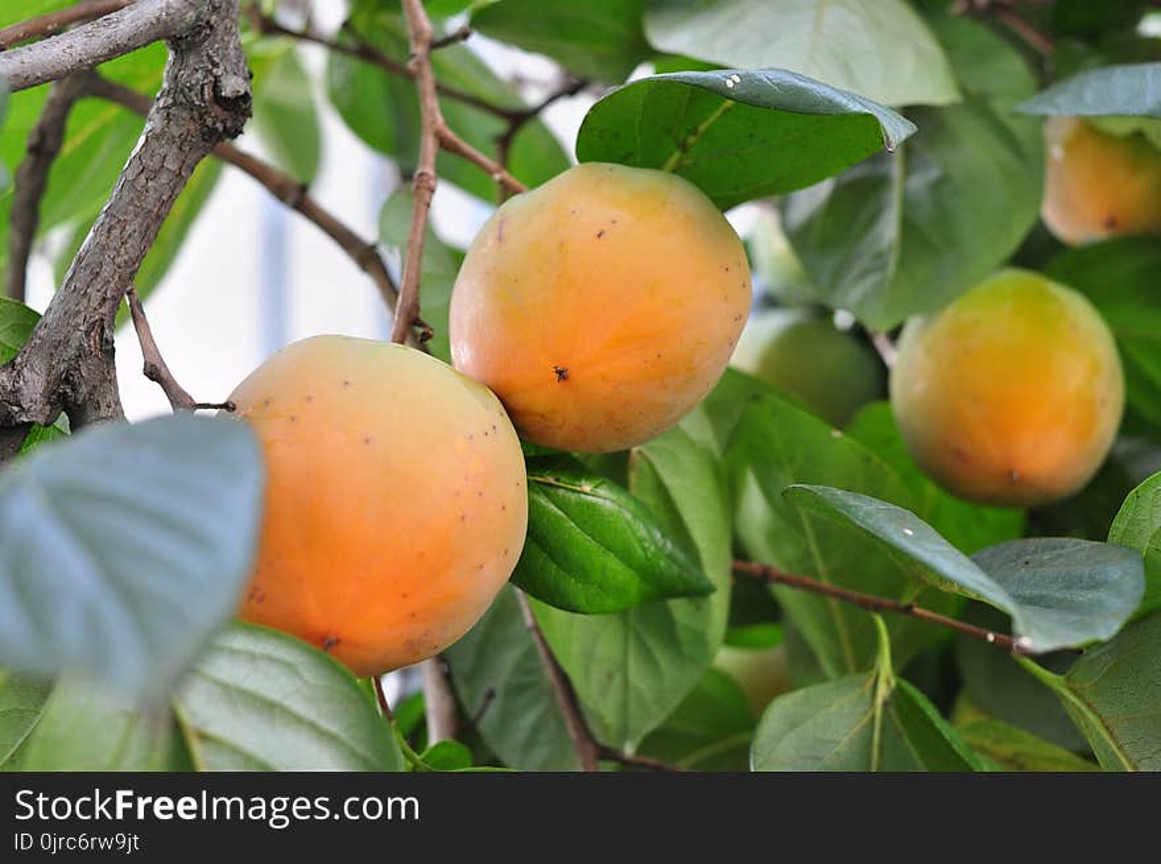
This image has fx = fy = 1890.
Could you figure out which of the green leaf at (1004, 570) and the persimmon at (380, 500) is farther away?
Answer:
green leaf
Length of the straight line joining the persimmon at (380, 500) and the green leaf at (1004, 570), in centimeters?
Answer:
17.0
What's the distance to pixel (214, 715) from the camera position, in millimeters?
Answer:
409
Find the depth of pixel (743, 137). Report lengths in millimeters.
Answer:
499
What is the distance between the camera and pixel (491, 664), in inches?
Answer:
25.7
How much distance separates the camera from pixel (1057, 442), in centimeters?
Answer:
62.4
